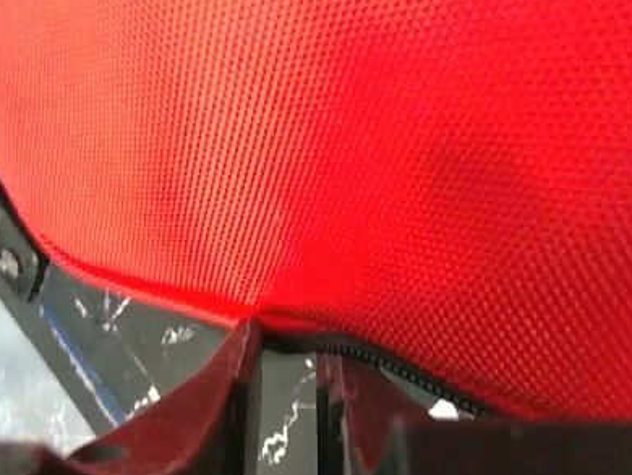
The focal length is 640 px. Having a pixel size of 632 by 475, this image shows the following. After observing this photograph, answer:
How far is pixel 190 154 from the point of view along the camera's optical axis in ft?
0.433

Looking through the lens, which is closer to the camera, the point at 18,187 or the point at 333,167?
the point at 333,167

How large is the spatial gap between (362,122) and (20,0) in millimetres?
84

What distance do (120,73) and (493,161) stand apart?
0.259 ft

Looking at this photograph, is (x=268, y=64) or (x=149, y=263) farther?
(x=149, y=263)

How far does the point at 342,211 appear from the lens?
122 millimetres

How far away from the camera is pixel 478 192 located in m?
0.108

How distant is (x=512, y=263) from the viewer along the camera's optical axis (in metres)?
0.108

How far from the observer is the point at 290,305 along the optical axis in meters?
0.133

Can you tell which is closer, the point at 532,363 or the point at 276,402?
the point at 532,363

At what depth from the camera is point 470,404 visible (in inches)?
4.67

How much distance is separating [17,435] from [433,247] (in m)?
0.629

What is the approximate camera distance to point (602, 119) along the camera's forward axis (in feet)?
0.314

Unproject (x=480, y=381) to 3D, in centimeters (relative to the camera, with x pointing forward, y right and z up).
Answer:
(11.5, 3.0, -2.6)

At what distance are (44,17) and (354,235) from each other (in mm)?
83

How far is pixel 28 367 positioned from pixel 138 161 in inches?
17.85

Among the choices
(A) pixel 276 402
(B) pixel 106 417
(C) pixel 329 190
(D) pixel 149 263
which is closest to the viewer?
(C) pixel 329 190

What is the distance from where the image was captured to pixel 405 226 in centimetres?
11.6

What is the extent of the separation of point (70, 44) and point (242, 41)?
0.045m

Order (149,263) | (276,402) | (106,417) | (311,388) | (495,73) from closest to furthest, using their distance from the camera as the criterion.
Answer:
1. (495,73)
2. (149,263)
3. (311,388)
4. (276,402)
5. (106,417)

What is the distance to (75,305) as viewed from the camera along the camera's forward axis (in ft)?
1.401

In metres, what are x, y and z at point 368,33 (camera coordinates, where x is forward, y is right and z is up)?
(0.109, 0.009, 0.034)

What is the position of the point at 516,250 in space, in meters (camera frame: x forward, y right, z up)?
(0.108, 0.034, -0.002)
